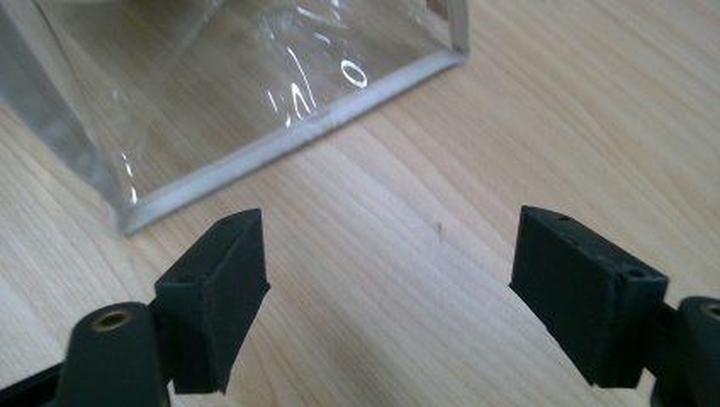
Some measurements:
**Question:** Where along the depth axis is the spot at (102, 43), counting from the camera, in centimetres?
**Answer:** 18.2 cm

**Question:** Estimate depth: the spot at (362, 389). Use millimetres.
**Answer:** 143 mm

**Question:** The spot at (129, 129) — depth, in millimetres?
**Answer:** 166 mm

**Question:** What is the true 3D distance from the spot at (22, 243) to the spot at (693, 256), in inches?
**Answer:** 12.4 in

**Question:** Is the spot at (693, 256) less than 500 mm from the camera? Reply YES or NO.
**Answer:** YES

